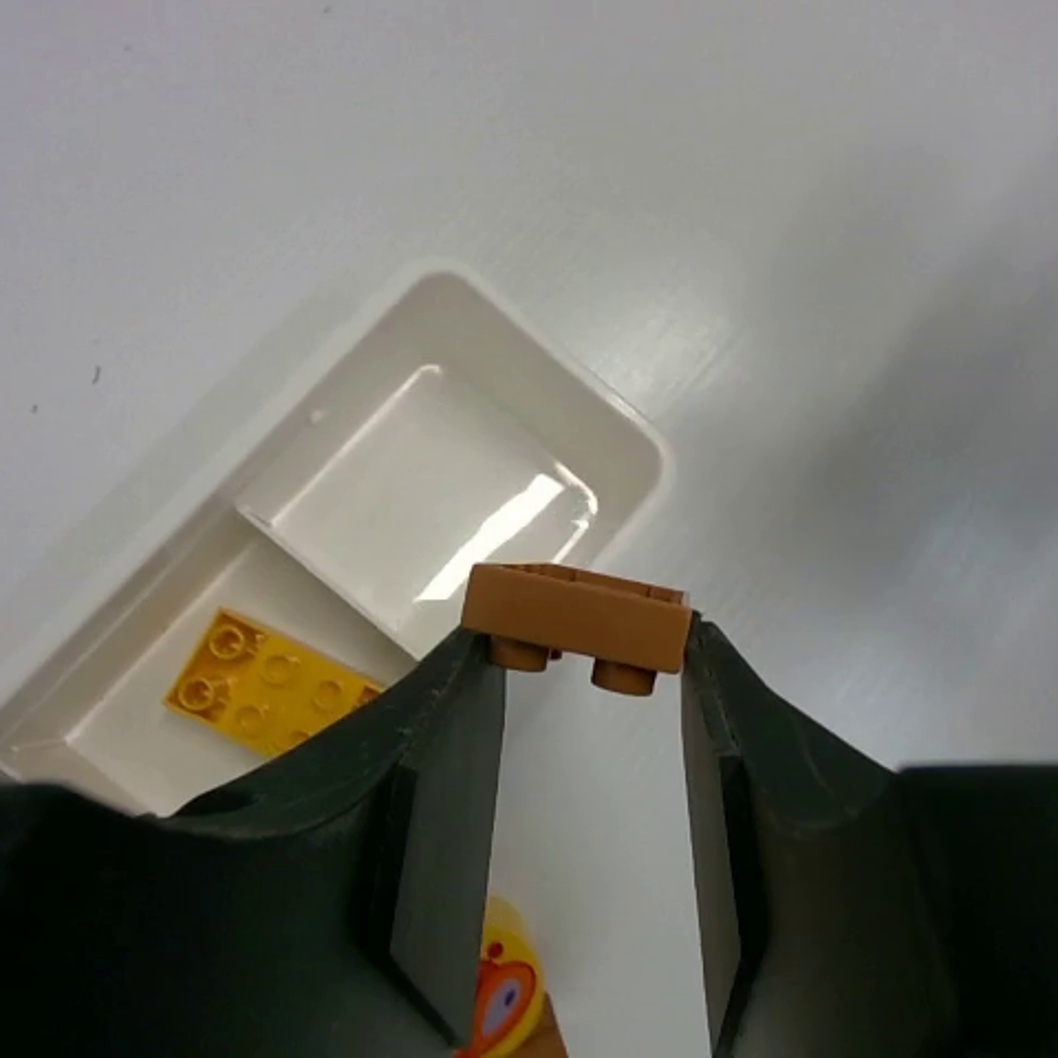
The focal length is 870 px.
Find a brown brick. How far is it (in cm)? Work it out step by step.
Location: (576, 607)
Edges: (465, 602), (685, 649)
Apparent size = √((685 − 465)² + (649 − 602)²) = 225 px
Actual size ≈ 3.1 cm
Depth = focal length × actual size ÷ apparent size = 870 × 3.1 ÷ 225 = 12.0 cm
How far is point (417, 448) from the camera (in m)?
0.283
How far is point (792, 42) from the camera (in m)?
0.335
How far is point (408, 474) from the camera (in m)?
0.281
